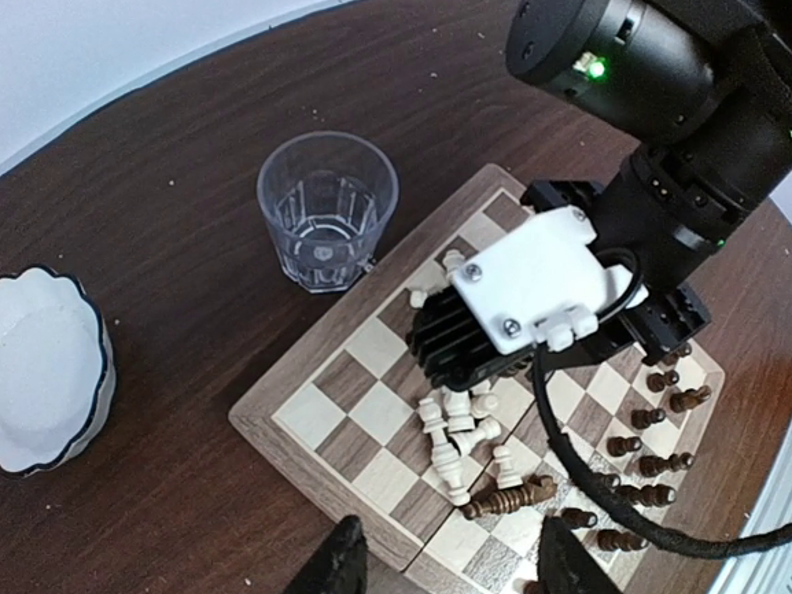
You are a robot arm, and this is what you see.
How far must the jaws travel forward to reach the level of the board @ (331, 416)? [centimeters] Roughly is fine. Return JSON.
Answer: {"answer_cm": 15}
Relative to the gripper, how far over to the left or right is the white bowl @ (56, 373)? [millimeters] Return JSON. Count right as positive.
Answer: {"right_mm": -275}
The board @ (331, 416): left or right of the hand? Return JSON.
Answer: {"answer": "left"}
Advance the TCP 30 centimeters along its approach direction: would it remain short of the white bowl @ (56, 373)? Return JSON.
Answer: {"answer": false}
